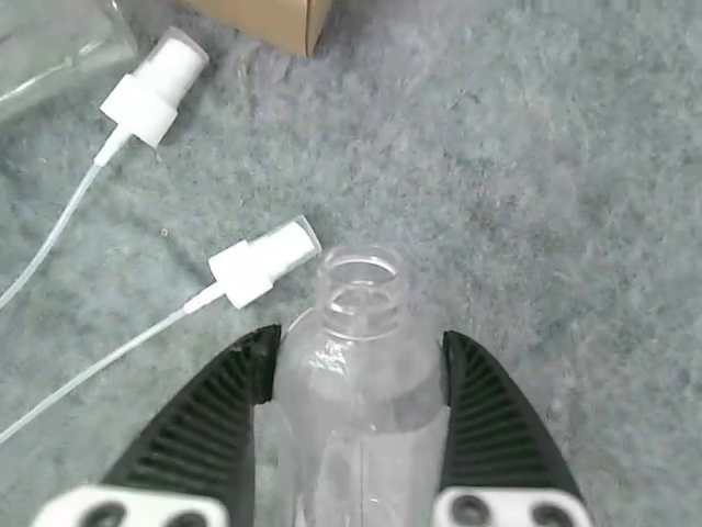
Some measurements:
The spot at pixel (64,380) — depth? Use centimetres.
20.4 cm
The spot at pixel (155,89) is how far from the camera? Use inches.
7.6 in
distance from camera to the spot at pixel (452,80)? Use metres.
0.219 m
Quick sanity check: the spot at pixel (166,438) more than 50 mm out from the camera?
yes
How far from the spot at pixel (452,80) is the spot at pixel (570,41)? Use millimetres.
58 mm
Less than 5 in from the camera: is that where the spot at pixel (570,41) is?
no
